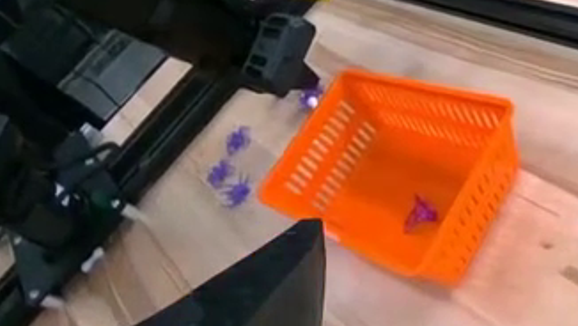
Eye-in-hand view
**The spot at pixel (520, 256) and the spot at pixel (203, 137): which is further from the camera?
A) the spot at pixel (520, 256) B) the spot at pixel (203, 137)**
B

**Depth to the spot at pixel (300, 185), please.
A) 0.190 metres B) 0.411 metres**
B

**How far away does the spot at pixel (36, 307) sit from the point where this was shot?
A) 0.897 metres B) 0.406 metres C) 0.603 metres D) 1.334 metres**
C

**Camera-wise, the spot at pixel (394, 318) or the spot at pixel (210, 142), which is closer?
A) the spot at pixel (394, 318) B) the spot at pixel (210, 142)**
A

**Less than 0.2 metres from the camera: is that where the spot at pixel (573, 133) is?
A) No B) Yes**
A

